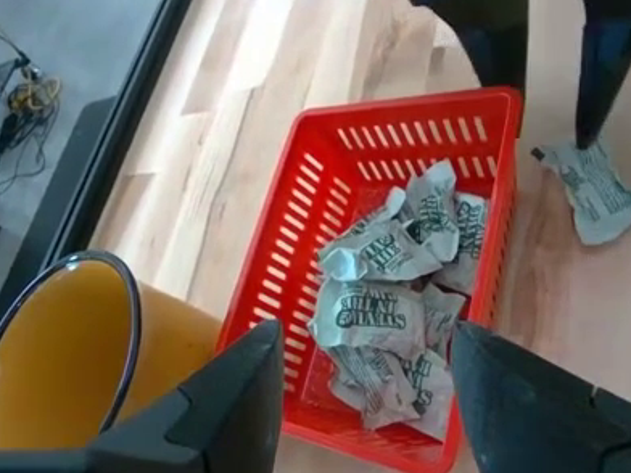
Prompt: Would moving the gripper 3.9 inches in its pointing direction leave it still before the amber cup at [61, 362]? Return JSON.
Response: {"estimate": true}

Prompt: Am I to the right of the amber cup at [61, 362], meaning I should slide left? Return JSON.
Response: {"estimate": true}

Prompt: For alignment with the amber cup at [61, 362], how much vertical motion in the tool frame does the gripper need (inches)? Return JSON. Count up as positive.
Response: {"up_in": -3.6}

